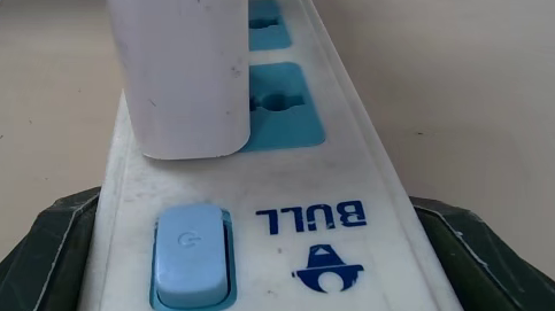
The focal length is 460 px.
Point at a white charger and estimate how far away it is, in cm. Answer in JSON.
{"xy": [176, 24], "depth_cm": 7.2}
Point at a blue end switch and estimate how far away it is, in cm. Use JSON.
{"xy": [187, 253], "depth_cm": 6.8}
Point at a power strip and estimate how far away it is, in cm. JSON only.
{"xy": [308, 230], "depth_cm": 7.4}
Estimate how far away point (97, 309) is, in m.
0.066
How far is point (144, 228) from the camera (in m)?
0.076
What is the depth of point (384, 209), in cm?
7.5
